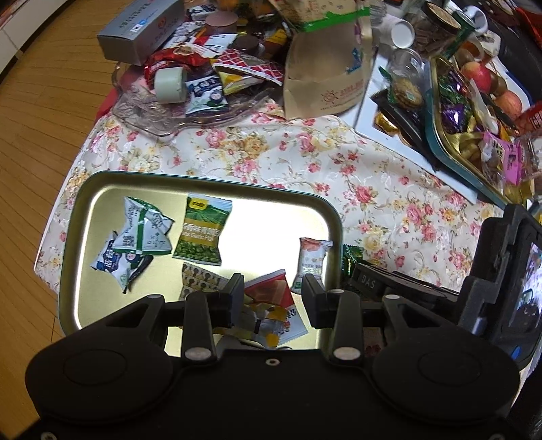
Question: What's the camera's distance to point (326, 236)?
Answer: Roughly 28.5 centimeters from the viewpoint.

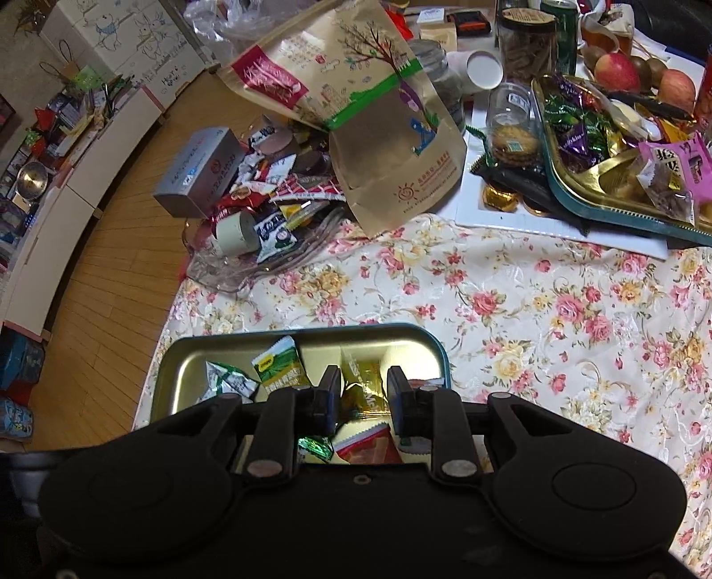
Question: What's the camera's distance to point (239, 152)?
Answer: Roughly 43.5 centimeters from the viewpoint.

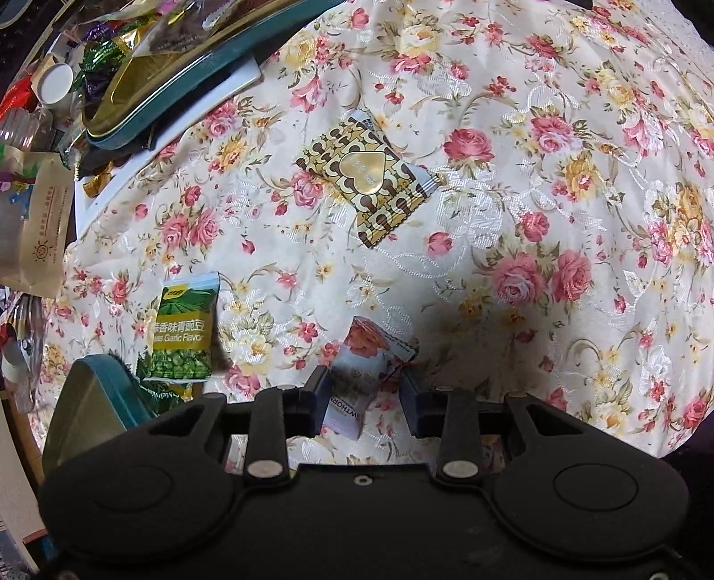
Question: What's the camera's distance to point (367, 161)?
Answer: Roughly 16.3 centimeters from the viewpoint.

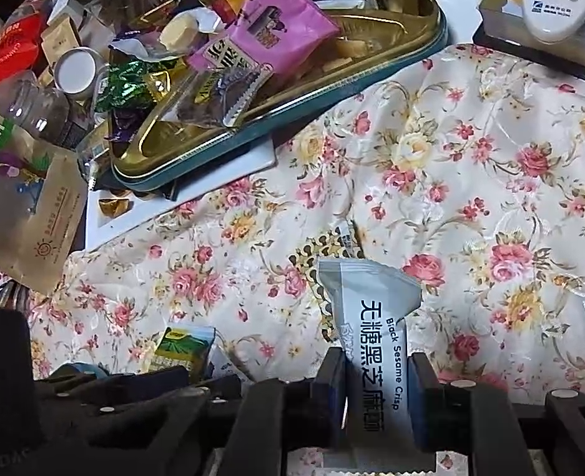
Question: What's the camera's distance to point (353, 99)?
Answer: Roughly 34.0 centimeters from the viewpoint.

